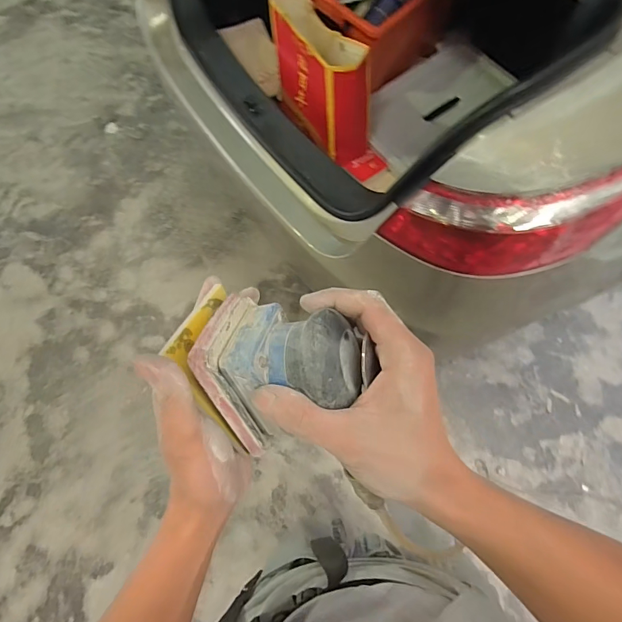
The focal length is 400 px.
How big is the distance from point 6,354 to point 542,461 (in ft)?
6.657

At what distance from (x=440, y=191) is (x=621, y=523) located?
136.4 centimetres

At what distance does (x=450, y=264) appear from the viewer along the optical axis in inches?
28.73

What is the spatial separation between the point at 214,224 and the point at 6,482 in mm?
1244

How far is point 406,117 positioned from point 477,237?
761 mm

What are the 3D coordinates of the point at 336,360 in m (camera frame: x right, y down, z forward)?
(0.015, 0.028, 0.233)

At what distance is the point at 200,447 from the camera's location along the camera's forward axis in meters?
0.240

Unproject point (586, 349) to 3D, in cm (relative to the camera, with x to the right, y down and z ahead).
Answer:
(102.0, 14.2, 149.2)

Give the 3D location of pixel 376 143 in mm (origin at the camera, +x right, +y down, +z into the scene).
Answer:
(200, -507, 1223)

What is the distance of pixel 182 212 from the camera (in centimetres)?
182.1

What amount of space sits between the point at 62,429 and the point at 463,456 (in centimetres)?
143.3

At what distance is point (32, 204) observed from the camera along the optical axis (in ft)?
6.372

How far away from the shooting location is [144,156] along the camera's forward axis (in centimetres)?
201.1

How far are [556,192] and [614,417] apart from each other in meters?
1.224

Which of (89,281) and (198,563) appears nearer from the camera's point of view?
(198,563)

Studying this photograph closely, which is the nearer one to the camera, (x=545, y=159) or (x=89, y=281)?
(x=545, y=159)

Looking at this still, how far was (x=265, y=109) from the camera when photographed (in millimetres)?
1084

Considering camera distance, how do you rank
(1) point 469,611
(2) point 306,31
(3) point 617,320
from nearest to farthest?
(1) point 469,611, (2) point 306,31, (3) point 617,320

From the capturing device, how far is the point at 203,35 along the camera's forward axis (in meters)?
1.204

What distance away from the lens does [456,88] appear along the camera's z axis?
125.1 cm

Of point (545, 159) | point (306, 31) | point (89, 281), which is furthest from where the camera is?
point (89, 281)

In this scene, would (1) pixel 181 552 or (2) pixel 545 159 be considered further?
(2) pixel 545 159

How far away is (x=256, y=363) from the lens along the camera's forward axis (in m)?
0.237
